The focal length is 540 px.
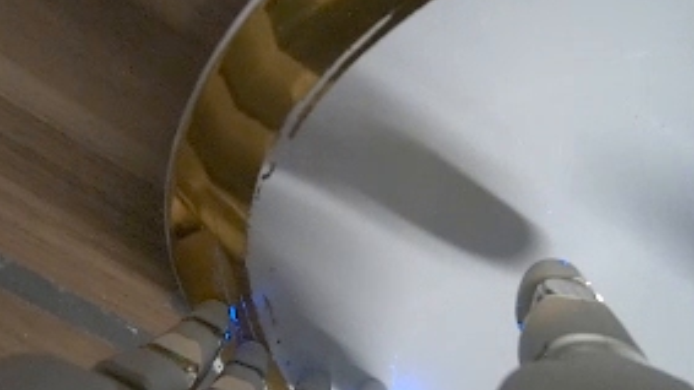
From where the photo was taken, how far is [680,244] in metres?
0.129

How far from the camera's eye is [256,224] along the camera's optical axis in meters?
0.134

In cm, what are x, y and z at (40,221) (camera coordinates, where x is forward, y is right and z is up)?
(14.2, -7.9, -0.7)

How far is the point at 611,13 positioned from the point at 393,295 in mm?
74

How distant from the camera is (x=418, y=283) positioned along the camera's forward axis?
14.0cm

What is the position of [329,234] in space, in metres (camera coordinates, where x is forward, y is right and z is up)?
(0.135, -0.004, -0.010)

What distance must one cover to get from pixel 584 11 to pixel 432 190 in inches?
1.73

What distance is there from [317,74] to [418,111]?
0.89 inches

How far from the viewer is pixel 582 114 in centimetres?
11.9

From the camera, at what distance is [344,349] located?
150 millimetres

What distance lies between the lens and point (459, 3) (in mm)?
113

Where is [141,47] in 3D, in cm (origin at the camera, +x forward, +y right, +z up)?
(12.2, -4.3, 2.7)

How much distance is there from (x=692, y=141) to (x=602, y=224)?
24mm

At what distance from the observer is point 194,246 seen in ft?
0.456

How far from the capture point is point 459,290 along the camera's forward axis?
140 mm

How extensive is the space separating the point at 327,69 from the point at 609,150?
62 mm

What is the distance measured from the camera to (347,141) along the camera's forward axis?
0.126 m

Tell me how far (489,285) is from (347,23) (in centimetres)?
6.8
